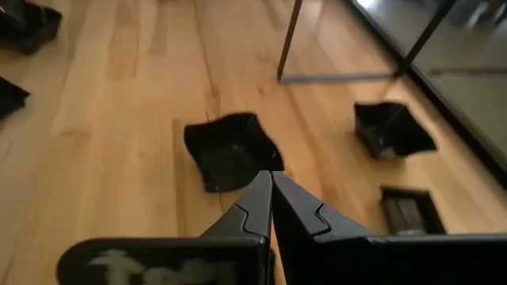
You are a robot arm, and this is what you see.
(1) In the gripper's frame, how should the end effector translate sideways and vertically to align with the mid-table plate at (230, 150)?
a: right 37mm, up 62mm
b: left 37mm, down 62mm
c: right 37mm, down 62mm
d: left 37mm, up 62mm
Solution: b: left 37mm, down 62mm
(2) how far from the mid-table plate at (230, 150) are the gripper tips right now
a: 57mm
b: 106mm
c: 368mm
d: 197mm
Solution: d: 197mm
